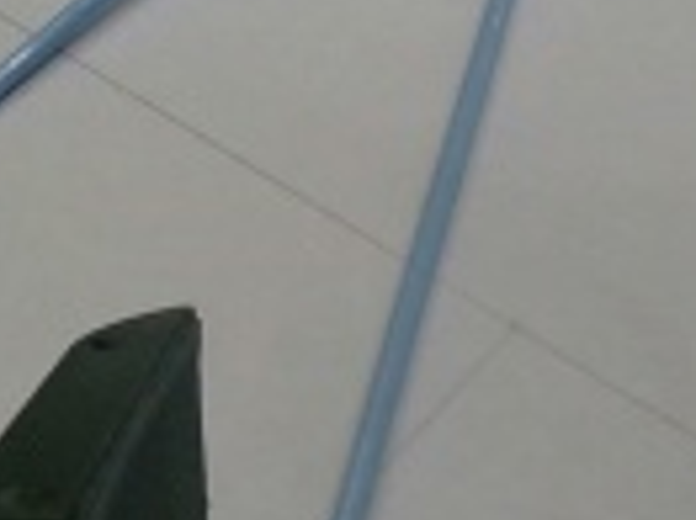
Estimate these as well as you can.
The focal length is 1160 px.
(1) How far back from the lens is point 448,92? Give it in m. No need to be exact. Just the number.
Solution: 0.22
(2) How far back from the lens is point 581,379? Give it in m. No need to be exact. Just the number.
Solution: 0.18
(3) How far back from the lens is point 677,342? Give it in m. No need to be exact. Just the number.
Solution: 0.18
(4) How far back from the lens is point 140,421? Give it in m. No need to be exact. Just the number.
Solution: 0.08
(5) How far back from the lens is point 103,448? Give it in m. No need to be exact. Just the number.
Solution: 0.08
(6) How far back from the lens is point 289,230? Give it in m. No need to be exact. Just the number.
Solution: 0.20
